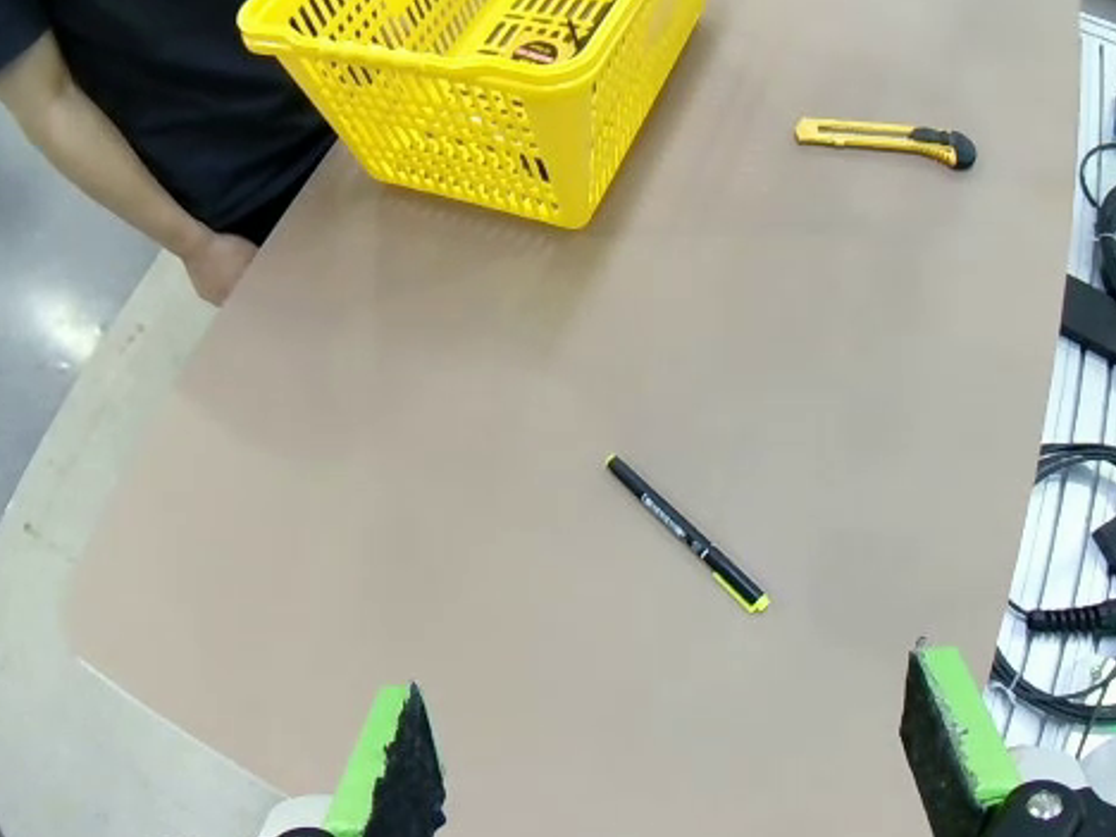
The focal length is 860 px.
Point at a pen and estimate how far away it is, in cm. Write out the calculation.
Pixel: (749, 597)
Edges: (609, 456), (763, 609)
Size in the image = √((763 - 609)² + (609 - 456)²) = 217 px
Real size ≈ 13.4 cm
Depth = focal length · real size / size in the image = 860 · 13.4 / 217 = 53.1 cm
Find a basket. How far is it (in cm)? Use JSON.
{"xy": [485, 29], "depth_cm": 72.4}
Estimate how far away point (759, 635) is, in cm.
49.0
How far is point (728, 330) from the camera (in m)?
0.58
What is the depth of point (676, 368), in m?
0.57
